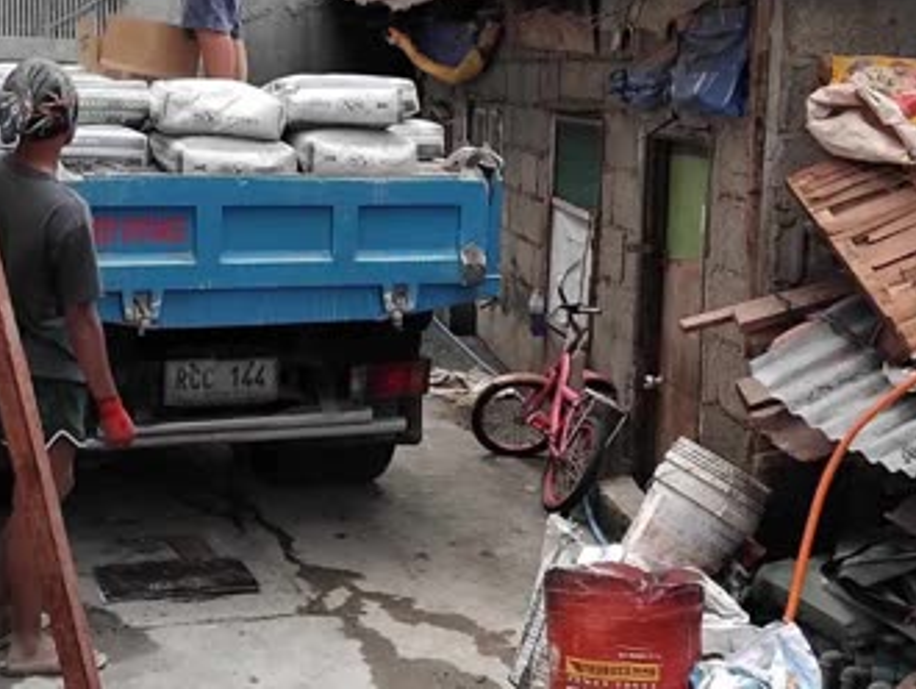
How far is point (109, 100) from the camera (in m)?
5.982
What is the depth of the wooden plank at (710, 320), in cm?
582.2
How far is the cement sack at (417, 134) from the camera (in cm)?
644.3
